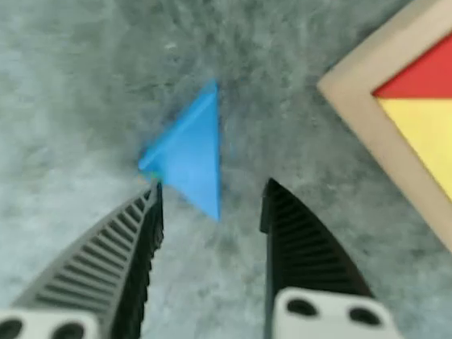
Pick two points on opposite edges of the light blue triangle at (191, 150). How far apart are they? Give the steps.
Physical size ≈ 2.3 cm
Endpoints: (145, 150), (219, 150)
Size in pixels = 219 - 145 = 74 px
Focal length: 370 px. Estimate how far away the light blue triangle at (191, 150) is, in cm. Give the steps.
Depth = focal length * physical size / size in pixels = 370 * 2.3 / 74 = 11.5 cm
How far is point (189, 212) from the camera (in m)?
0.129
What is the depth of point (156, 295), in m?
0.153
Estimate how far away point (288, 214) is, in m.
0.106
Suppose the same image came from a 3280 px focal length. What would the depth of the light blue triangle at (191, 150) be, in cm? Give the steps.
Depth = focal length * physical size / size in pixels = 3280 * 2.3 / 74 = 101.9 cm
